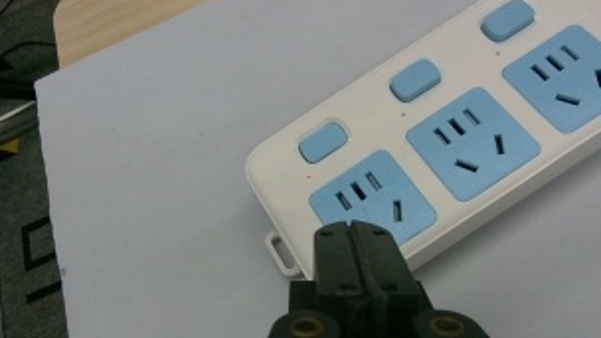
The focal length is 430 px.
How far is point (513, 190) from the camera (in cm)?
14.5
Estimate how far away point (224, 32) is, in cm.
23.4
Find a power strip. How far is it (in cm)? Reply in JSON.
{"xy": [550, 66], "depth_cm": 15.3}
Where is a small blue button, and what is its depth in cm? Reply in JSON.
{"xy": [418, 78], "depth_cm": 16.1}
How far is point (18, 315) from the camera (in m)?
1.005
